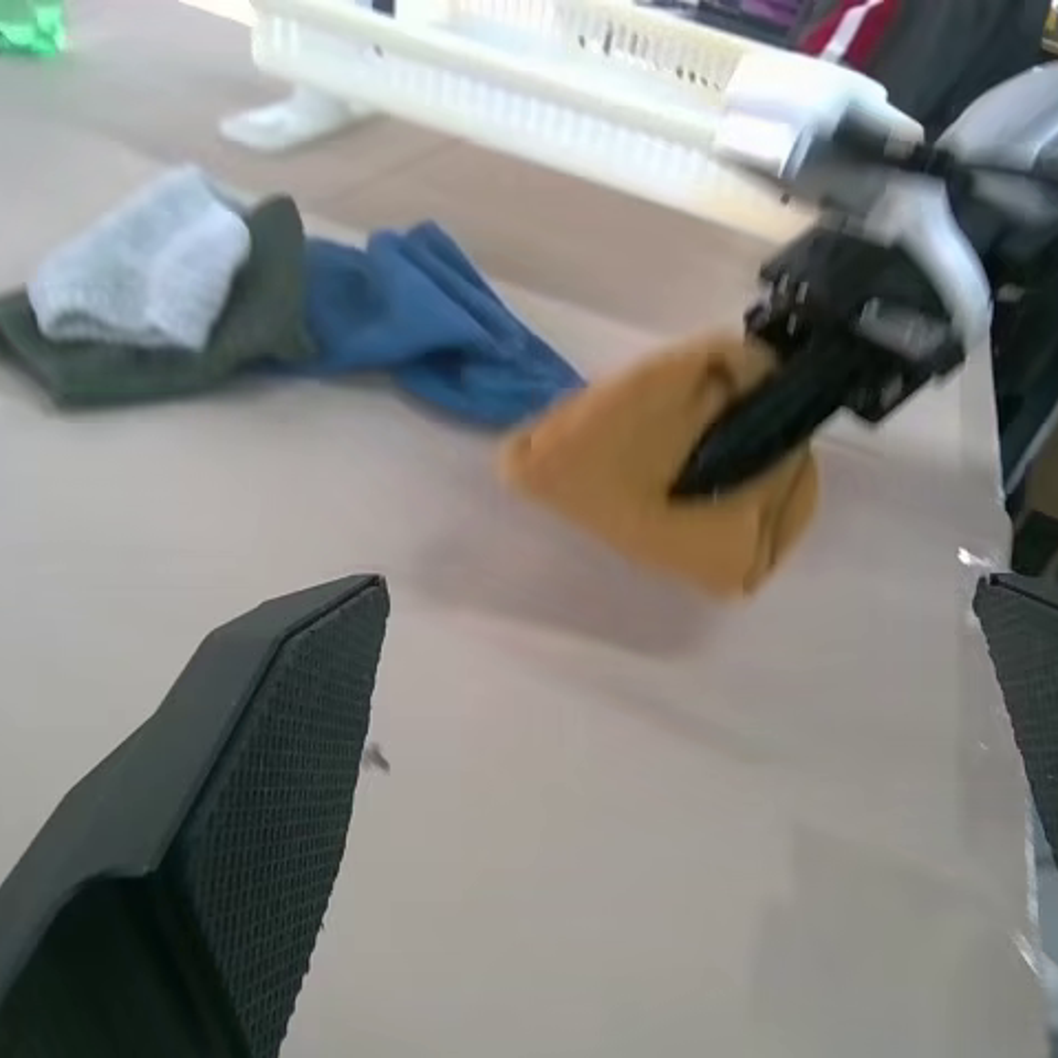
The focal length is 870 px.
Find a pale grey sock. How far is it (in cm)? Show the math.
Location: (144, 276)
Edges: (72, 340), (240, 219)
Size in the image = sqrt((240 - 72)^2 + (340 - 219)^2) = 207 px
Physical size ≈ 7.6 cm
Distance from the camera = focal length * physical size / size in the image = 870 * 7.6 / 207 = 31.9 cm
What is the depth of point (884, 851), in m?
0.233
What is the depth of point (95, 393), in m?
0.301
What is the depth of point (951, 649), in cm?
30.3
